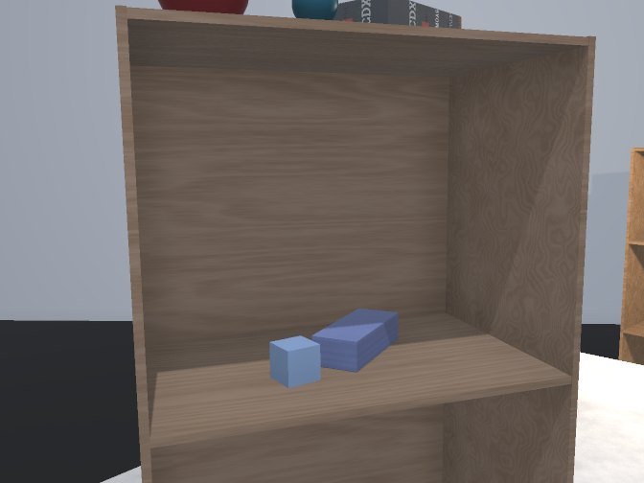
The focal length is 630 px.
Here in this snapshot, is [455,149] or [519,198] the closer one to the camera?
[519,198]

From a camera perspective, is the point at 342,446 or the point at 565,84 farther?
the point at 342,446

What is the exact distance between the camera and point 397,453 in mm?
604

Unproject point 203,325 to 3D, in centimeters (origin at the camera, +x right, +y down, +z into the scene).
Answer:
(-9.9, 7.1, 53.1)

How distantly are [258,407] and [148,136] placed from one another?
23.7cm

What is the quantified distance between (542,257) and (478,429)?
0.19 m

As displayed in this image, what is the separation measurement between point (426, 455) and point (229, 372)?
26.6 centimetres

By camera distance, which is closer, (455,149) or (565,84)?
(565,84)

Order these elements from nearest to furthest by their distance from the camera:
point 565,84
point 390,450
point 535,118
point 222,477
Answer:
point 565,84, point 535,118, point 222,477, point 390,450

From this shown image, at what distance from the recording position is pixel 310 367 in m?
0.42

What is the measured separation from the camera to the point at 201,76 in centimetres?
50.3

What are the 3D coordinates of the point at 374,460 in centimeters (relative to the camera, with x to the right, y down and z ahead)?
(5.0, 20.9, 59.7)

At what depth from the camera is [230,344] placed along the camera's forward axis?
511 millimetres

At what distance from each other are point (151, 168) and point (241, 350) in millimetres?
161

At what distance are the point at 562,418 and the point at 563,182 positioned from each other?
0.546 feet

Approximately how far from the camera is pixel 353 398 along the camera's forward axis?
0.40 metres

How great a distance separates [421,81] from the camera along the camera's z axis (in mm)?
559

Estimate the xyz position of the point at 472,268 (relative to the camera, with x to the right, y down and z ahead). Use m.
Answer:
(0.132, 0.024, 0.545)

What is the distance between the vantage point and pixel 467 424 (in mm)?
569

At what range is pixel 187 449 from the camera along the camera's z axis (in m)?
0.54

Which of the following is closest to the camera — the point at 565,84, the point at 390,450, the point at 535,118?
the point at 565,84

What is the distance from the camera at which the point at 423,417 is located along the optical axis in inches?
23.90

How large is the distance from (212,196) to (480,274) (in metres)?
0.24
